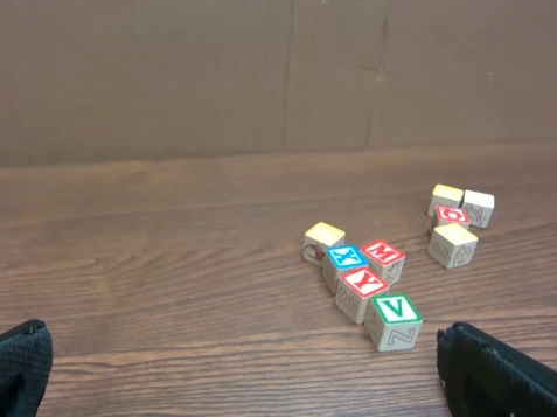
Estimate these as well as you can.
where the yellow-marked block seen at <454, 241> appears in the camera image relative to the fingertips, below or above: above
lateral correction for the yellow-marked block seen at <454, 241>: right
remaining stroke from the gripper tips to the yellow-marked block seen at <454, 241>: 24.1 centimetres
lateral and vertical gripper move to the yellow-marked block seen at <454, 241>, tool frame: right by 20.2 centimetres / down by 11.6 centimetres
